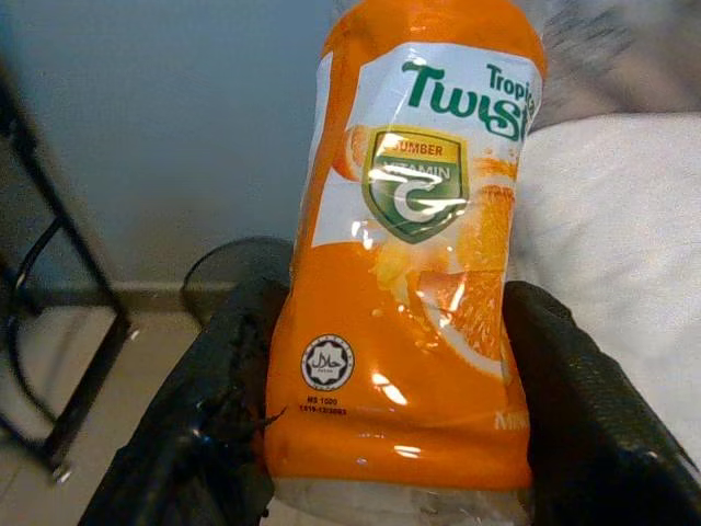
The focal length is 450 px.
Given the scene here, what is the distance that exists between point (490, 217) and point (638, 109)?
61.4cm

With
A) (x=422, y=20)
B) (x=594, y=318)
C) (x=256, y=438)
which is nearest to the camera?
(x=256, y=438)

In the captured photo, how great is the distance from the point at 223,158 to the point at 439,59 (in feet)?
2.69

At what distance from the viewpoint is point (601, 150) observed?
50.3 centimetres

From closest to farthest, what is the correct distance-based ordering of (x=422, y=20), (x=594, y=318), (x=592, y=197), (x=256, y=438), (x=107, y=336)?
(x=256, y=438) → (x=422, y=20) → (x=594, y=318) → (x=592, y=197) → (x=107, y=336)

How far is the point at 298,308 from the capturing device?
0.240ft

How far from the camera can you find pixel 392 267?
0.07 m

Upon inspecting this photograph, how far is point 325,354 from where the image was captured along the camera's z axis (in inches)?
2.65

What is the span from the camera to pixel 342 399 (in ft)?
0.21

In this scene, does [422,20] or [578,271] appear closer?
[422,20]

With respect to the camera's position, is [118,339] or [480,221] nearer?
[480,221]

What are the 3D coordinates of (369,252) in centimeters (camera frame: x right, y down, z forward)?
(0.3, -0.1, 7.3)

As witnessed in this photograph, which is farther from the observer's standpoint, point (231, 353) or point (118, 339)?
point (118, 339)

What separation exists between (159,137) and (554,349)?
0.90 metres

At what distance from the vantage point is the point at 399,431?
0.06m

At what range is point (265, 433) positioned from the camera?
6.7 cm

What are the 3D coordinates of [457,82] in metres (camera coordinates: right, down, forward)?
(0.020, -0.033, 0.084)

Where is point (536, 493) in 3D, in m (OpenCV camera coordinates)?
(0.028, 0.035, 0.067)

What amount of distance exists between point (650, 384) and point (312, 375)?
1.069ft

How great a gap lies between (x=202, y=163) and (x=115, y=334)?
456 mm

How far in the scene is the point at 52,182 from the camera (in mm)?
915

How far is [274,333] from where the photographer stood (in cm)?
7.6

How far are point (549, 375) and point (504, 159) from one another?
3.9 cm
